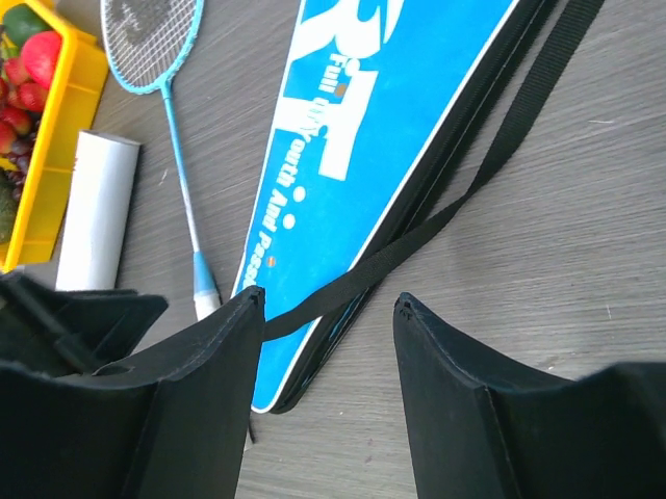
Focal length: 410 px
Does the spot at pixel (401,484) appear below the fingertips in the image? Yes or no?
Yes.
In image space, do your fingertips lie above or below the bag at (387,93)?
Below.
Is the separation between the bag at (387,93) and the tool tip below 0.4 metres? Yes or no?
Yes.
